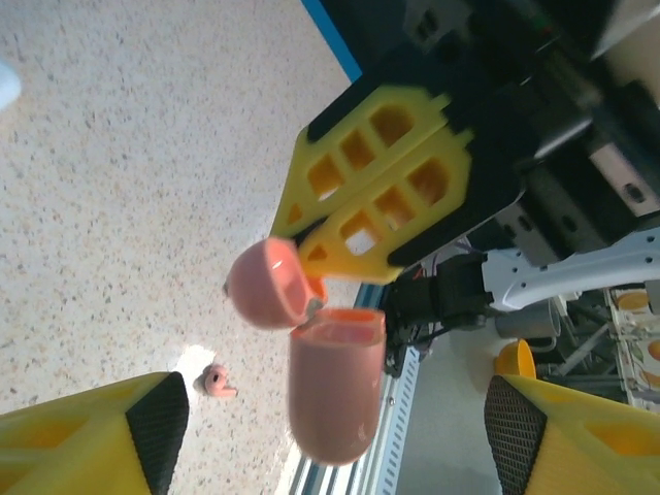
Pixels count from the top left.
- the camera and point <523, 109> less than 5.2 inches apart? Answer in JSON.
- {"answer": true}
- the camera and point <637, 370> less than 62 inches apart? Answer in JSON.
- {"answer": false}
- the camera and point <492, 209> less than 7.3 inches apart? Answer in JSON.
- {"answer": true}
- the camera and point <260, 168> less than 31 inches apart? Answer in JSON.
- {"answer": true}
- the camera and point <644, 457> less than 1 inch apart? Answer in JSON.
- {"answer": false}
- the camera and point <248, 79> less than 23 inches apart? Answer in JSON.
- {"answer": true}
